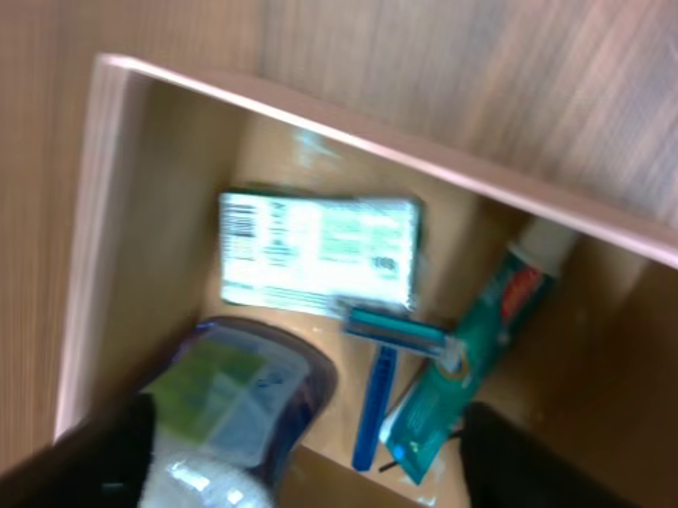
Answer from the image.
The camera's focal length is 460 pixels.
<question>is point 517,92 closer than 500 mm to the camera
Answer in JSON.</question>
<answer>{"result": true}</answer>
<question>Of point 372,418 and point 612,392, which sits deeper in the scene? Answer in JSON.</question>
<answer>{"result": "point 372,418"}</answer>
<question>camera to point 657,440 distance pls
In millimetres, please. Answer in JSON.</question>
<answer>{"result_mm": 145}</answer>
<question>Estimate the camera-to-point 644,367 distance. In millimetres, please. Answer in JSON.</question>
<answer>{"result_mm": 168}</answer>
